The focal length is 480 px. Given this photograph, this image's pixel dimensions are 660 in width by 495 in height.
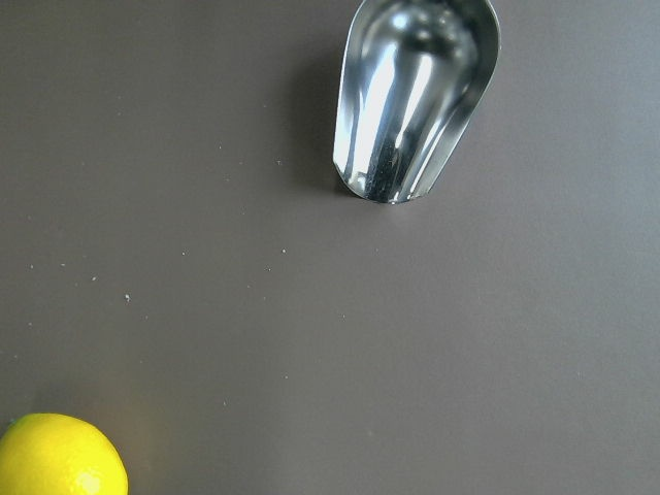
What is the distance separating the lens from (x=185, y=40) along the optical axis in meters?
0.352

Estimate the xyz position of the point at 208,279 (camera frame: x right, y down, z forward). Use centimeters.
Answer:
(-8.7, 2.4, 33.7)

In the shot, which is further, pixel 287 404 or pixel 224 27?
pixel 224 27

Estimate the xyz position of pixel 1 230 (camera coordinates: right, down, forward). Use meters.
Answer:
(-0.237, -0.011, 0.342)

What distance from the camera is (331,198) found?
1.119 ft

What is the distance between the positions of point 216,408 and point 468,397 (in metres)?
0.175

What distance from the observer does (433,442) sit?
1.072ft

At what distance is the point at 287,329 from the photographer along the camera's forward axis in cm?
33.4

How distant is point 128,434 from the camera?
1.082ft

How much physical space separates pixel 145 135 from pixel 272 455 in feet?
0.800

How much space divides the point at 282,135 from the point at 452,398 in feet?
0.724

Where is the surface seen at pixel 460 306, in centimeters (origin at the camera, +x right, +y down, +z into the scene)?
(9.0, 4.3, 33.4)

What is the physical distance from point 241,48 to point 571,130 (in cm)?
24.7

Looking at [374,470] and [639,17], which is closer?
[374,470]

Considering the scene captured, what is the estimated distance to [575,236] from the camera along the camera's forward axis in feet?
1.104

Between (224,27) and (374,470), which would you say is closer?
(374,470)

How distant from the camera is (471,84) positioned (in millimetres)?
320

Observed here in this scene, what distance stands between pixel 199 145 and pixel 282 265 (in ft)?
0.347

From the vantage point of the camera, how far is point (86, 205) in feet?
1.124

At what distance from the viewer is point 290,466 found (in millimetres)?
327

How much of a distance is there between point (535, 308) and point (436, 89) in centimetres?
16.8
